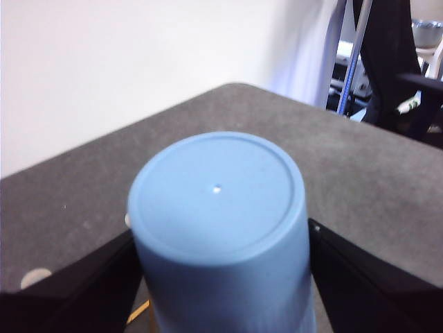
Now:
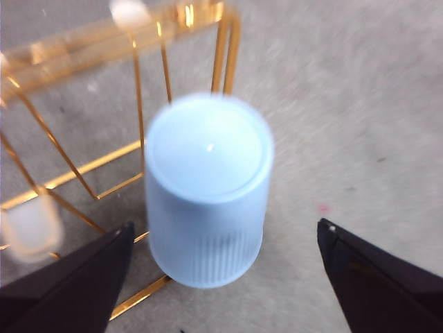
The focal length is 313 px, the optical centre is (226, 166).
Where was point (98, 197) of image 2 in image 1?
out of view
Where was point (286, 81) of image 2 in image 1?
hidden
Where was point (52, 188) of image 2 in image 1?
out of view
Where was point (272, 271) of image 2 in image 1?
out of view
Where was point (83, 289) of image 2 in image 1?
on the gripper
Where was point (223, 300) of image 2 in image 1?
out of view
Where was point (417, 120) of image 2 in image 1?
[394, 248]
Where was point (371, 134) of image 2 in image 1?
hidden
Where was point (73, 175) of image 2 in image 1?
out of view
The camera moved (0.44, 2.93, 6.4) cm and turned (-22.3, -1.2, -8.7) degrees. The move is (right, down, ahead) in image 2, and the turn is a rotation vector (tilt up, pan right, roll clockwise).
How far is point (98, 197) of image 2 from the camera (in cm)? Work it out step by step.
In image 1: out of view, so can't triangulate
Depth by eye ≈ 28.0 cm
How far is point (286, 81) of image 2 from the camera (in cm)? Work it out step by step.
In image 1: hidden, so can't triangulate
Depth by eye ≈ 37.4 cm
